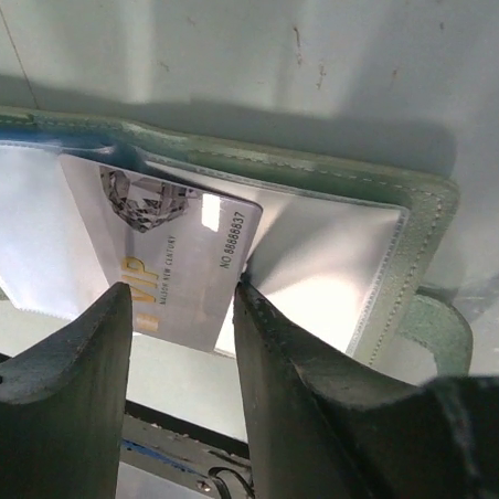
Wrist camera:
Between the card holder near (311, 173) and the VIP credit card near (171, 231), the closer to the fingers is the VIP credit card.
